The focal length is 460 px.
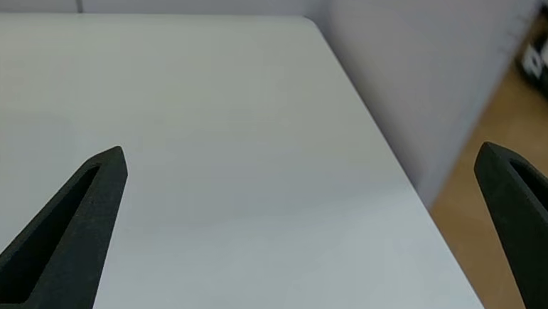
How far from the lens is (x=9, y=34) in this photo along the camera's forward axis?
2.111 feet

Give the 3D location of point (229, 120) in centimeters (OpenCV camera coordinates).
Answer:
(-5.4, -4.0, 55.6)

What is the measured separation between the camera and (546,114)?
1.525m

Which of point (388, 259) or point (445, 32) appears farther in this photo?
point (445, 32)

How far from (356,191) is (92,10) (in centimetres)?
49.6

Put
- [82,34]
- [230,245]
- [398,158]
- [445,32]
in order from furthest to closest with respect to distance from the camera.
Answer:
1. [82,34]
2. [398,158]
3. [445,32]
4. [230,245]

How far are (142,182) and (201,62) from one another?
10.00 inches

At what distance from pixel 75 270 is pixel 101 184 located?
24 mm

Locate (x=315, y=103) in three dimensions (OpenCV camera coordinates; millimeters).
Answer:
(53, -66, 608)

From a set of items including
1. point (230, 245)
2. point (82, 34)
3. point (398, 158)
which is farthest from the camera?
point (82, 34)

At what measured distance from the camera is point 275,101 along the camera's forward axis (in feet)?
1.974

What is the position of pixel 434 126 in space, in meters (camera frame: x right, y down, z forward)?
(0.175, -0.030, 0.509)

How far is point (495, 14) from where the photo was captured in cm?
41.6

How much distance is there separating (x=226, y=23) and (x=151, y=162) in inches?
13.97

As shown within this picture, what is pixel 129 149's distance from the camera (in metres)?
0.494

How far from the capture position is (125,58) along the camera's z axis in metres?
0.633

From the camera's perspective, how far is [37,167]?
1.485 ft

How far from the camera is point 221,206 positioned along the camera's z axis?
447 millimetres

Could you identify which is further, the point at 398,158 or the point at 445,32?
the point at 398,158

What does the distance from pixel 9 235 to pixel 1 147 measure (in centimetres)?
12.5

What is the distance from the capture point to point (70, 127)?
1.664 feet

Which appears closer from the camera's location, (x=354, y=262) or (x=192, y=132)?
(x=354, y=262)

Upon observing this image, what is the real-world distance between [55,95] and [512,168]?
1.801 ft
